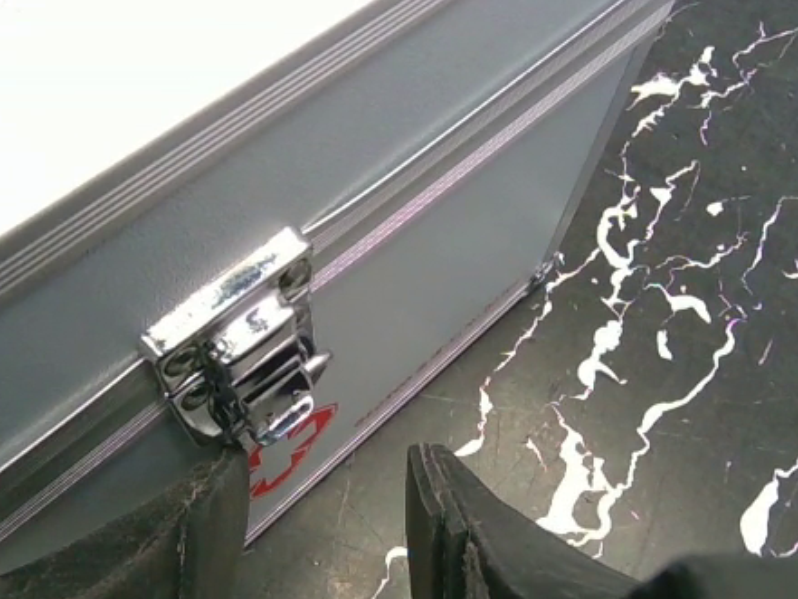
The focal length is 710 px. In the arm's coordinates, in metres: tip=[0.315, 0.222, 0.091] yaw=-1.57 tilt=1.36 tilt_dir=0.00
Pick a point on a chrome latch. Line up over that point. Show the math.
Chrome latch: pixel (237, 355)
Spot straight below the gripper: (333, 545)
Gap right in the picture ≈ -0.012 m
Gap up in the picture ≈ -0.003 m
Picture right, in the arm's axes = (cos(yaw), sin(yaw)) = (cos(-1.57), sin(-1.57)) = (0.001, -1.000)
Picture up, in the arm's axes = (-sin(yaw), cos(yaw)) = (1.000, 0.001)
Move = gap right × picture right + gap up × picture up = -0.012 × (0.001, -1.000) + (-0.003) × (1.000, 0.001) = (-0.003, 0.012) m
New position = tip + move = (0.315, 0.222) + (-0.003, 0.012) = (0.312, 0.234) m
Length of the move = √((-0.003)² + 0.012²) = 0.012 m
Lined up already (within 0.02 m)? 0.012 < 0.02, so yes
